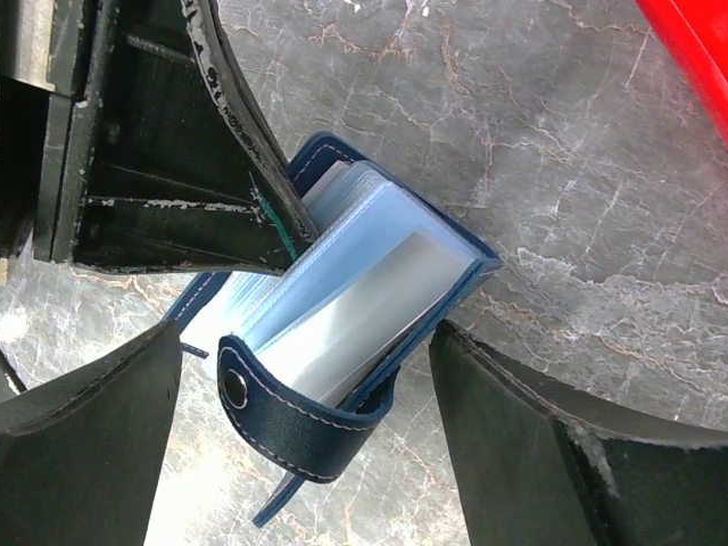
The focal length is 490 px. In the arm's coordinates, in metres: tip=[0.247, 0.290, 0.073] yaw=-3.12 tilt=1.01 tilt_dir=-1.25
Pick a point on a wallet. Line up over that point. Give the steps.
Wallet: at (338, 380)
Going straight down, the gripper lands at: (305, 329)
Offset right in the picture ≈ 0.015 m
Offset up in the picture ≈ -0.013 m
Picture right, in the arm's axes = (cos(yaw), sin(yaw)) = (cos(-3.12), sin(-3.12)) = (-1.000, -0.022)
Picture up, in the arm's axes = (-sin(yaw), cos(yaw)) = (0.022, -1.000)
Move = offset right × picture right + offset up × picture up = 0.015 × (-1.000, -0.022) + (-0.013) × (0.022, -1.000) = (-0.015, 0.013) m
Goal = tip + move = (0.247, 0.290) + (-0.015, 0.013) = (0.232, 0.303) m
Distance to move = √((-0.015)² + 0.013²) = 0.01985 m
Lined up to begin with (within 0.02 m)? 0.01985 < 0.02, so yes
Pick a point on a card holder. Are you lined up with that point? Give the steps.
Card holder: at (307, 435)
Going straight down, the gripper lands at: (305, 329)
Offset right in the picture ≈ 0.012 m
Offset up in the picture ≈ -0.025 m
Picture right, in the arm's axes = (cos(yaw), sin(yaw)) = (cos(-3.12), sin(-3.12)) = (-1.000, -0.022)
Picture up, in the arm's axes = (-sin(yaw), cos(yaw)) = (0.022, -1.000)
Move = offset right × picture right + offset up × picture up = 0.012 × (-1.000, -0.022) + (-0.025) × (0.022, -1.000) = (-0.013, 0.025) m
Goal = tip + move = (0.247, 0.290) + (-0.013, 0.025) = (0.234, 0.315) m
Distance to move = √((-0.013)² + 0.025²) = 0.028 m
Lined up (within 0.02 m)? 0.028 ≥ 0.02, so no
